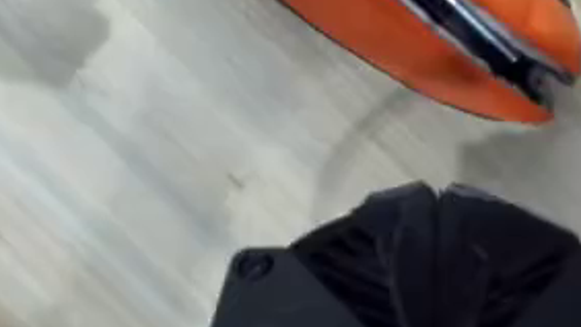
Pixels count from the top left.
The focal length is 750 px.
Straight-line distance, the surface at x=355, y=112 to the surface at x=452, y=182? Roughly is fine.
0.07 m.

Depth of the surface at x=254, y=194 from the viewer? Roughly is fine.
0.46 m.

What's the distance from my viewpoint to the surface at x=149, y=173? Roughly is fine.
0.47 m.

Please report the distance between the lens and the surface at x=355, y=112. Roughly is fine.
0.44 m.

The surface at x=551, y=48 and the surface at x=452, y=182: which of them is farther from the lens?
The surface at x=452, y=182.

